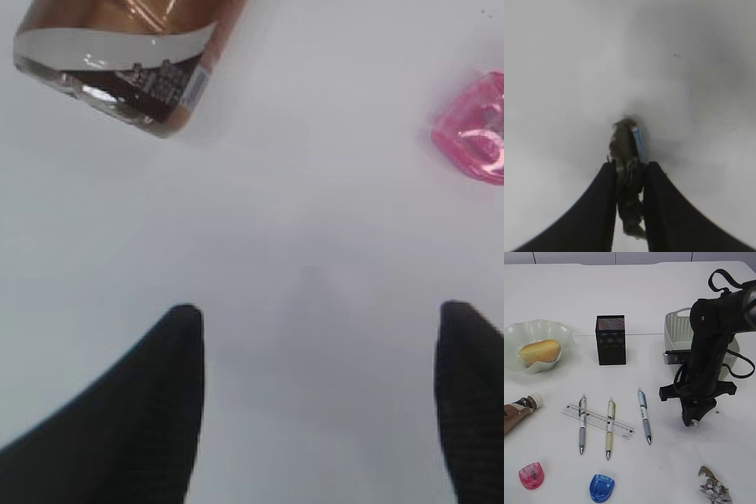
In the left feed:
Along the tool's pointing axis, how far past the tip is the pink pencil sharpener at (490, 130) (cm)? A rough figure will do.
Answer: 13
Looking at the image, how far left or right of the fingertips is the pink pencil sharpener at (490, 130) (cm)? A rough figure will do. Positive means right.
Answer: 7
